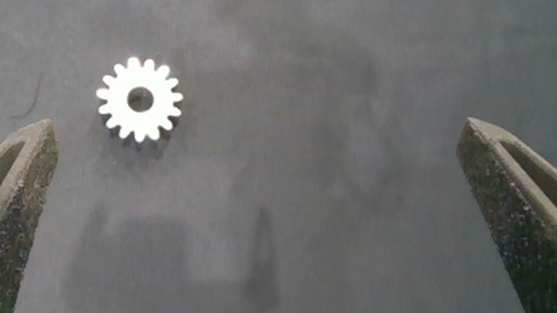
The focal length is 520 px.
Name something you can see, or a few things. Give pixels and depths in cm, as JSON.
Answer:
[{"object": "toothed wheel", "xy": [138, 100], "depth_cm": 31.9}]

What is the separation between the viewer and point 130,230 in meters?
0.32

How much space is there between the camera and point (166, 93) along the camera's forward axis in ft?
0.99

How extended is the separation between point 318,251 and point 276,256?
2.8 cm

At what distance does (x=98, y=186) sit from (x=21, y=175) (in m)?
0.23

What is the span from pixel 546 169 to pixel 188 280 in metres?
0.25

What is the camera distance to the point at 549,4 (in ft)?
1.33

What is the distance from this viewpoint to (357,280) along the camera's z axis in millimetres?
349

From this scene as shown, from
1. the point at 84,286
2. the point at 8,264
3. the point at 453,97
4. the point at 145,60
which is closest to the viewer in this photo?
the point at 8,264

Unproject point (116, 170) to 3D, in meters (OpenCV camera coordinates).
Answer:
(-0.102, 0.009, 0.318)

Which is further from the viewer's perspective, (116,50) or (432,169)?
(432,169)

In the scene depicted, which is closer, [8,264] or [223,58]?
[8,264]

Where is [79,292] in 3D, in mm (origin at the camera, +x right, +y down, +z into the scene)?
(-122, 84, 305)

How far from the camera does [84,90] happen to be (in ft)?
1.04

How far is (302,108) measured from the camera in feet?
1.16

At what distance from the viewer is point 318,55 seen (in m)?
0.36

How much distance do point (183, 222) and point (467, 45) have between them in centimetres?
23.4

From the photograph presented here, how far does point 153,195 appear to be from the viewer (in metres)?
0.32
